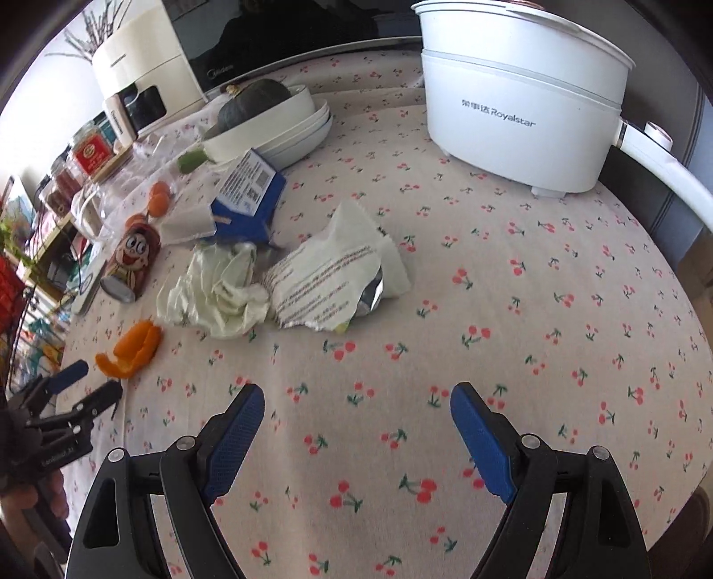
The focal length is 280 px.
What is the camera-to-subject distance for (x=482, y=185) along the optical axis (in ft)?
0.714

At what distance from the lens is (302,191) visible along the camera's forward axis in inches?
9.65

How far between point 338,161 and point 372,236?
163 mm

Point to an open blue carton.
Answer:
(250, 196)

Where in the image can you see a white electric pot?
[522, 103]

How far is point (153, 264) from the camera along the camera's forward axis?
251mm

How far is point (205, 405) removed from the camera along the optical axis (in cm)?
15.9

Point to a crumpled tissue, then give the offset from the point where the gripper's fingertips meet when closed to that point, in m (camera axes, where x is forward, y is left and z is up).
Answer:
(219, 290), offset (0.026, 0.088, 0.051)

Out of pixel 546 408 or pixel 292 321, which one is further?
pixel 292 321

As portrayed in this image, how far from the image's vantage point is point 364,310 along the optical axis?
0.151 metres

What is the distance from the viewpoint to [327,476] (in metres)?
0.117

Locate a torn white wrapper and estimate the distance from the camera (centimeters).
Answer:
[330,285], 15.3 centimeters

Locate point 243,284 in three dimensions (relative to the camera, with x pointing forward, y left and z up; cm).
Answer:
(16.3, 7.3, 1.8)

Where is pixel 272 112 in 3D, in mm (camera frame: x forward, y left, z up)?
(219, 89, 210)

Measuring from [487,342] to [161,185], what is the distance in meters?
0.486

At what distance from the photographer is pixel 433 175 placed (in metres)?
0.233

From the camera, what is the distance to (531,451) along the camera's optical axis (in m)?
0.062

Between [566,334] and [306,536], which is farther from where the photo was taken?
[566,334]

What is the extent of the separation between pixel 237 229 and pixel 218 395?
0.111 meters

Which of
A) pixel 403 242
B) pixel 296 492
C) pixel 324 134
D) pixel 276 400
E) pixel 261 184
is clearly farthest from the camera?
pixel 324 134

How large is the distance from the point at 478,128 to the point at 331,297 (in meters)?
0.195
